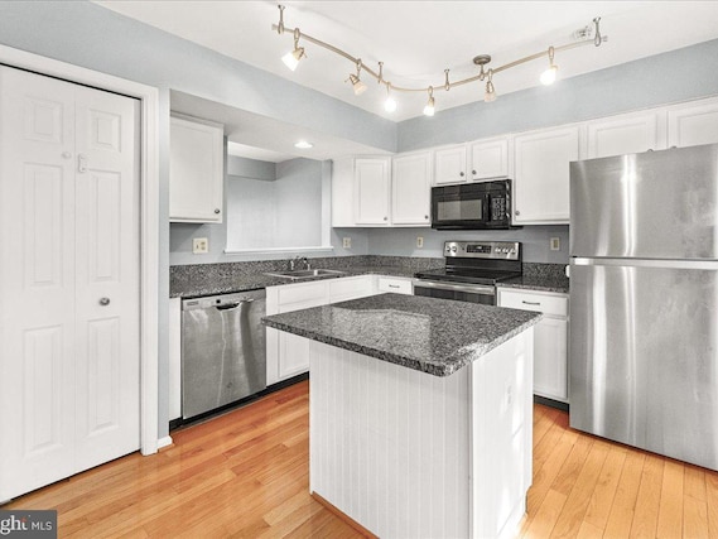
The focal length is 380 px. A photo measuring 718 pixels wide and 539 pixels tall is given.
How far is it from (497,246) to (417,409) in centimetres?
247

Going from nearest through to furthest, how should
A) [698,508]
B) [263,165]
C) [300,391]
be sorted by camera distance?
[698,508] → [300,391] → [263,165]

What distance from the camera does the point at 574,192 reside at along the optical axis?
235cm

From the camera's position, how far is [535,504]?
5.83ft

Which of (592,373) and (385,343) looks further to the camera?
(592,373)

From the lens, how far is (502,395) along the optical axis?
144 cm

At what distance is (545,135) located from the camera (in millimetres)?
2920

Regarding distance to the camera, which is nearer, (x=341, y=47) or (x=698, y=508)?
(x=698, y=508)

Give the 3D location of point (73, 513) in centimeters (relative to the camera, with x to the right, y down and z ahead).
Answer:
(-130, 111, 181)

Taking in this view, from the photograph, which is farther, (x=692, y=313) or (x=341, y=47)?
(x=341, y=47)

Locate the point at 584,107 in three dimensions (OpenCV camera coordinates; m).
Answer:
(1.68, -1.20, 2.80)

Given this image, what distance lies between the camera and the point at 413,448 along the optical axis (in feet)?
4.58

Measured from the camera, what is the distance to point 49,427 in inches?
77.7

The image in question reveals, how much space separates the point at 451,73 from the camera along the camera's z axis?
282cm

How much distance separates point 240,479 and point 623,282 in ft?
7.83

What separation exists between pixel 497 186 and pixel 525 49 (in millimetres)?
1028

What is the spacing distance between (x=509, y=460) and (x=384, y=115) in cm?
326

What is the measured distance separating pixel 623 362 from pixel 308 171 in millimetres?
4245

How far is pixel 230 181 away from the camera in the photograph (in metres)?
5.63

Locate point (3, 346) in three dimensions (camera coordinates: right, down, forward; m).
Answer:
(-1.63, 0.35, 1.83)

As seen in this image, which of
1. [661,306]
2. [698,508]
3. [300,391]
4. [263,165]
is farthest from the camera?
[263,165]

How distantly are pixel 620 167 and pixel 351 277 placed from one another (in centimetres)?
228

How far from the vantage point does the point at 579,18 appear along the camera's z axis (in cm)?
208
